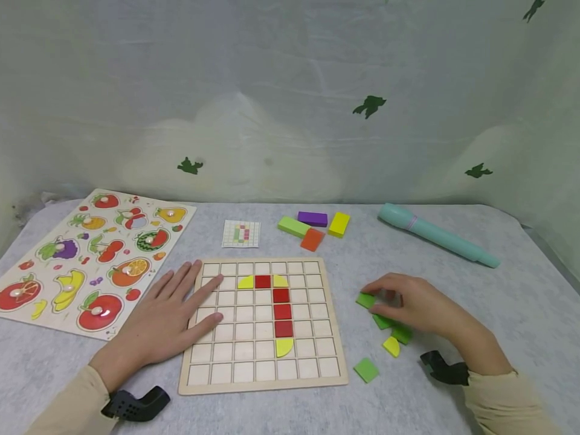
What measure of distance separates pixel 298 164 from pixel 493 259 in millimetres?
421

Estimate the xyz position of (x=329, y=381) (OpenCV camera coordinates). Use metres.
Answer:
(0.052, 0.244, 0.388)

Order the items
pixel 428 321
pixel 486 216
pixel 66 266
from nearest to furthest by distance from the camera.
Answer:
pixel 428 321, pixel 66 266, pixel 486 216

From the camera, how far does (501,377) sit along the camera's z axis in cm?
32.7

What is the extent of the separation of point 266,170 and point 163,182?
0.214m

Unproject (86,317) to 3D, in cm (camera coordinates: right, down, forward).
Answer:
(-29.7, 16.2, 41.6)

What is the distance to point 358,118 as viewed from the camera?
498mm

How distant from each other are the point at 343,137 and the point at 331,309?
0.332 metres

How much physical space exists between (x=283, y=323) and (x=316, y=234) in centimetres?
20.1

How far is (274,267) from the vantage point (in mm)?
508

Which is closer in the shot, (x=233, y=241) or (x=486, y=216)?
(x=233, y=241)

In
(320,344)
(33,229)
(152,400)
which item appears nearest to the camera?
(152,400)

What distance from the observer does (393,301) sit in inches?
18.85

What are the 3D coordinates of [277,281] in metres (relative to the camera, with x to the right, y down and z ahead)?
(-0.021, 0.119, 0.487)

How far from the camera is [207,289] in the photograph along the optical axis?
45.3 centimetres

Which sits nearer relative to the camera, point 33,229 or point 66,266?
point 66,266

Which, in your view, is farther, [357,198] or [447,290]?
[357,198]

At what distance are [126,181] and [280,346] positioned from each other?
460 mm

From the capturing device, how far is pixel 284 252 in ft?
1.761

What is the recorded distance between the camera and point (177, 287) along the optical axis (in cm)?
45.6

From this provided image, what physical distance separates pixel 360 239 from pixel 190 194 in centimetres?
37.1

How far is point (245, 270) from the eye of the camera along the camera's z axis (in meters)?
0.498

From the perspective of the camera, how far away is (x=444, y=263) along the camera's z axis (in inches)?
21.88
